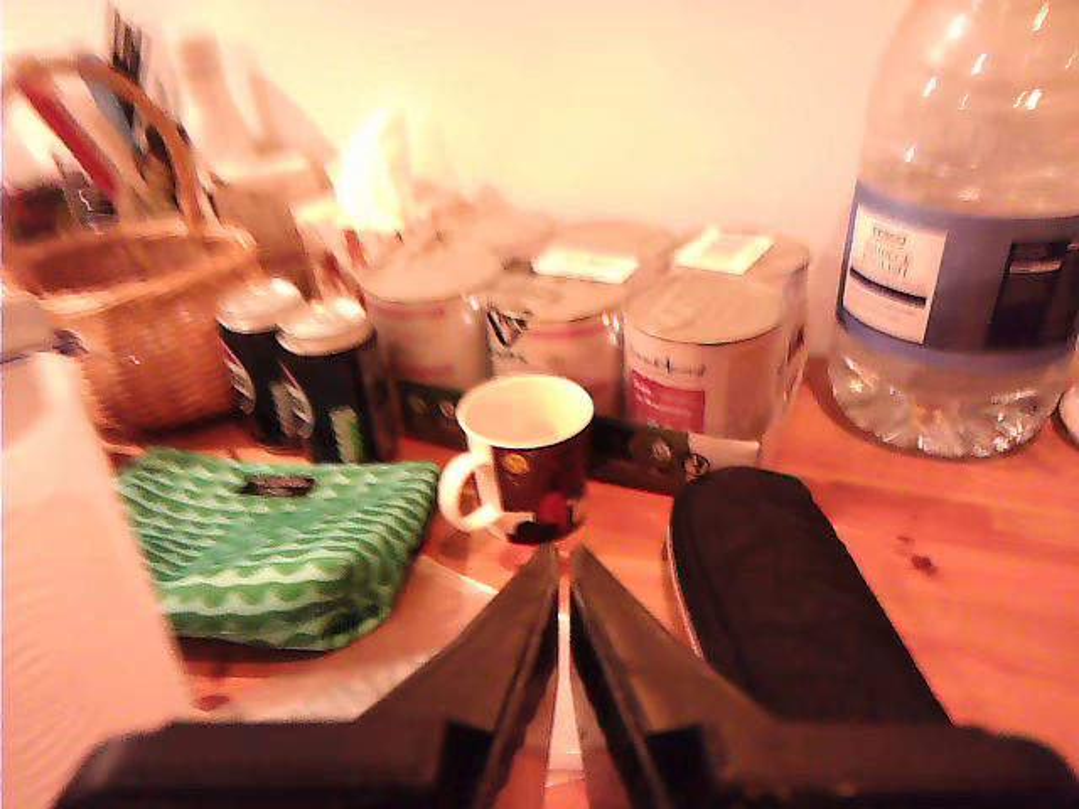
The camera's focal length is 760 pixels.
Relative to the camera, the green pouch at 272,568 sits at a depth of 39cm.
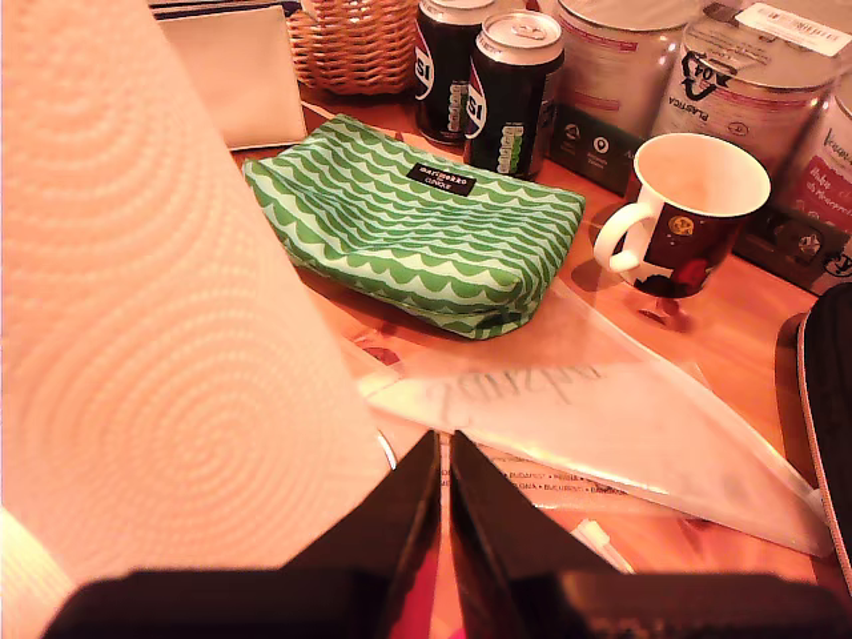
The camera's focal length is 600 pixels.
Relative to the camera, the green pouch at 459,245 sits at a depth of 37cm.
